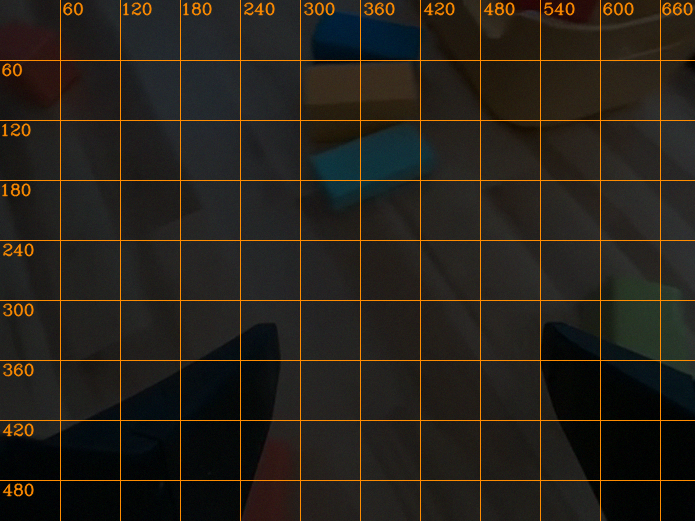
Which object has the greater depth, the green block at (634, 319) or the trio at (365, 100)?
The trio.

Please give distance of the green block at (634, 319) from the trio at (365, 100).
Around 16.5 cm, point to point.

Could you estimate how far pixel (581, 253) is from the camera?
Close to 23.9 cm.

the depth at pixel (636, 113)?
About 28.4 cm.

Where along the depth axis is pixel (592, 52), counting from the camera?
About 21.3 cm from the camera.

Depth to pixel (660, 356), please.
18.2 cm.

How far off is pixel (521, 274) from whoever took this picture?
The depth is 23.3 cm.

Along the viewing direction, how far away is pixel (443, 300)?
That's 22.7 cm.

